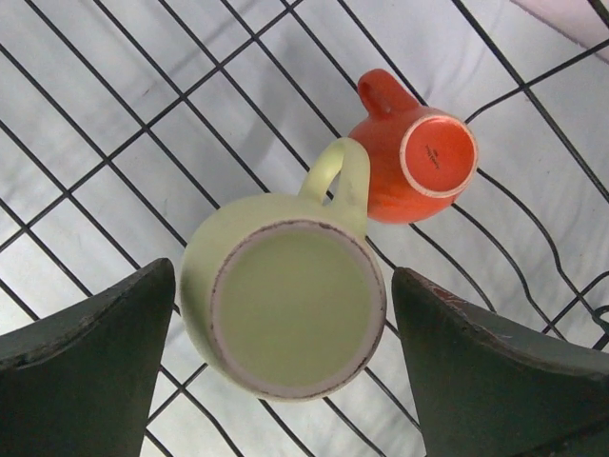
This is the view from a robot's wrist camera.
Q1. For this image, determine the depth of the cup at column 284, row 299.
A1. 12.2cm

Q2. gripper aperture needed for the cup at column 284, row 299?
A2. 6.6cm

